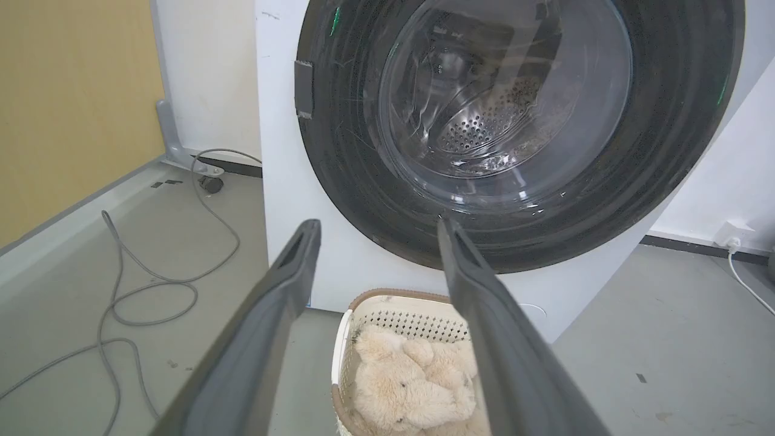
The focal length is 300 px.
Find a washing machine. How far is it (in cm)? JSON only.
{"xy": [515, 115], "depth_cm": 43.8}
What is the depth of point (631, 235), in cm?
46.4
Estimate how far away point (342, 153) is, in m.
0.391
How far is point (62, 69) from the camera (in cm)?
59.5
